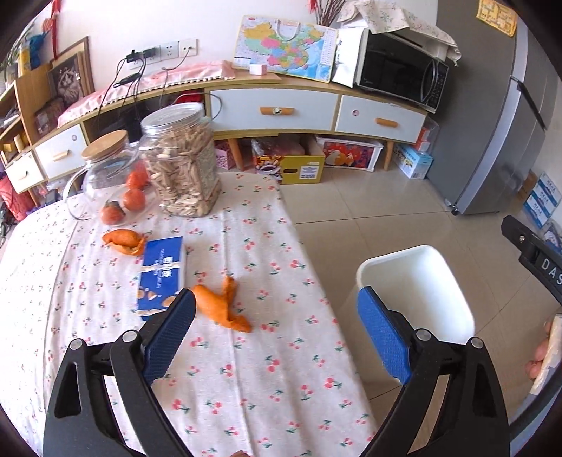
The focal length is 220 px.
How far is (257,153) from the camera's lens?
80.0 centimetres

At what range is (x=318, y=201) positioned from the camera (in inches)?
32.50

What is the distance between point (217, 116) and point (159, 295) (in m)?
0.685

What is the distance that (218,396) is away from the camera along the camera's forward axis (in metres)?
0.161

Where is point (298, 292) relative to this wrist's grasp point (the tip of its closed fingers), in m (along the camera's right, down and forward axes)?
(0.026, 0.035, 0.117)

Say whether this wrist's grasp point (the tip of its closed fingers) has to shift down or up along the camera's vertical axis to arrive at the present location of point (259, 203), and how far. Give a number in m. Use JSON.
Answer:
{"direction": "up", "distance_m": 0.081}

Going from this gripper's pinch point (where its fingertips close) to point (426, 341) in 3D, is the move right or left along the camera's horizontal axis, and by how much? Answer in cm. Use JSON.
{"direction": "right", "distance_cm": 5.7}

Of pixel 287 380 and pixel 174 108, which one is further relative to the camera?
pixel 174 108

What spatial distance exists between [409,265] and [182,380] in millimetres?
435

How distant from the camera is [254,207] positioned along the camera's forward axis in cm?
33.0

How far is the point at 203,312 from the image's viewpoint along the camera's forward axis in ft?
0.688

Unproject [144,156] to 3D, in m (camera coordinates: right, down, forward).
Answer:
(-0.172, -0.099, 0.232)

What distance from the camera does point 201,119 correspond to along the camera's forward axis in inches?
9.28

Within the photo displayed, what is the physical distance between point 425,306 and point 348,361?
1.067 ft

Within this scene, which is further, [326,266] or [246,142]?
[246,142]

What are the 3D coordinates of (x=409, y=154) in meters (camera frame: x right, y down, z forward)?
(0.739, -0.434, 0.982)

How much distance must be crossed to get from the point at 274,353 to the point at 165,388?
0.125 metres

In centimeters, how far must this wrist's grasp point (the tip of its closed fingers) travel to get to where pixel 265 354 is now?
11.1

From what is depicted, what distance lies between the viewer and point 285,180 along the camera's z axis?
2.821ft

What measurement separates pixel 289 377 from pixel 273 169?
743mm

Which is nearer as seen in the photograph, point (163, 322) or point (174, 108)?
point (163, 322)

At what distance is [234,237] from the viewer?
0.945 feet

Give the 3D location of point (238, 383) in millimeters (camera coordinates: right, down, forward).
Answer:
(-37, 147, 172)

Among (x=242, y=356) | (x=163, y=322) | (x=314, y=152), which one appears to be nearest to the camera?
(x=163, y=322)

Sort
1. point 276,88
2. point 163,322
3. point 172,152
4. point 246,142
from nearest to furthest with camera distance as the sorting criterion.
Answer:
1. point 163,322
2. point 172,152
3. point 276,88
4. point 246,142

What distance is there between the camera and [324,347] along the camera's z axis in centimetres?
20.6

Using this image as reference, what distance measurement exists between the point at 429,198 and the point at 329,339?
1.067m
